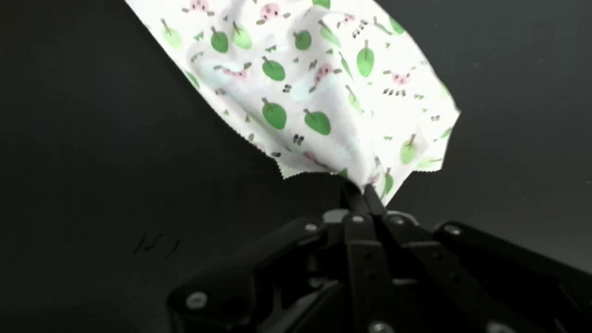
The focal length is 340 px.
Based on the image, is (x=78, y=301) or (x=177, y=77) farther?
(x=78, y=301)

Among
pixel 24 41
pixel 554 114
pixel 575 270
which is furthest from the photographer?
pixel 554 114

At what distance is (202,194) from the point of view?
0.29 metres

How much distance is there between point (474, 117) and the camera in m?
0.28

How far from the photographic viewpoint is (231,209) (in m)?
0.30

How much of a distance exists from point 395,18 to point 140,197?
0.25m

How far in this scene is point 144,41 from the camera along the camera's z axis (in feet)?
0.82

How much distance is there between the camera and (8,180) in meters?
0.28

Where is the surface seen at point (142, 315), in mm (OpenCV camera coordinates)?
(-150, 143, 329)

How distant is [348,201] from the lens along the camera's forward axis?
0.15 m

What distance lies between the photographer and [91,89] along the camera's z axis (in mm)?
260

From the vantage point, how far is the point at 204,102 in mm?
266

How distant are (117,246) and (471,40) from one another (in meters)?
0.34

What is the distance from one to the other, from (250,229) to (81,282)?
16.7cm

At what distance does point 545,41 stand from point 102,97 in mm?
345

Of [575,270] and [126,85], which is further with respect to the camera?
[126,85]

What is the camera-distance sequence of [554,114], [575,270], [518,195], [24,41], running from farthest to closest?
[518,195] > [554,114] > [24,41] > [575,270]

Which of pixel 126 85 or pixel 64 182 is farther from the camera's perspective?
pixel 64 182

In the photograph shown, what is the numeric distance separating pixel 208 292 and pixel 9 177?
0.950 feet

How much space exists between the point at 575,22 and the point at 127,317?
461 mm

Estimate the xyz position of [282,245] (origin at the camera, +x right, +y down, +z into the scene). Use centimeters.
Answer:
(-0.5, 2.5, 10.9)

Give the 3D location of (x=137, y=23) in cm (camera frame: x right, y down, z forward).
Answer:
(-11.6, -10.5, 24.6)

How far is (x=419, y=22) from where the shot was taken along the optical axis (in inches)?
9.97
